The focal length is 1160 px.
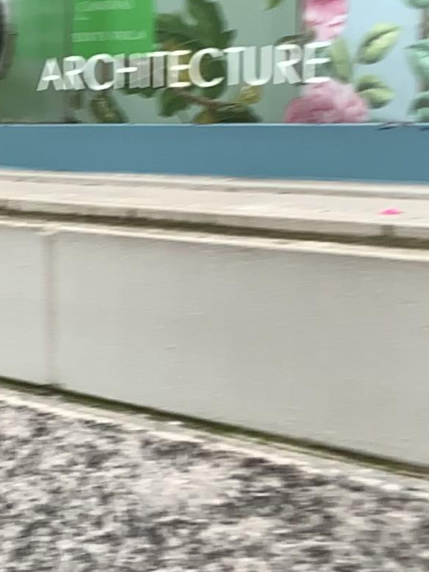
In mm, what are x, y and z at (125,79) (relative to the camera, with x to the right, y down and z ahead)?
(-92, -214, 1186)

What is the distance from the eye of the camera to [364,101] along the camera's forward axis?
3.27ft

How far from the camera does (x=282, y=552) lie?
81 cm

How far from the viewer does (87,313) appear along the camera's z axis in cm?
92

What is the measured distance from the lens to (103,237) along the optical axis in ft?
2.97

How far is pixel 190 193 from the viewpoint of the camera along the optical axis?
0.92 meters

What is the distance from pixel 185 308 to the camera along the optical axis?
2.83ft

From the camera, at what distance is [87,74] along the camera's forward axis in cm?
121

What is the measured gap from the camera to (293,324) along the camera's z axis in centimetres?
81

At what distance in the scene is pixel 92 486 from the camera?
35.6 inches
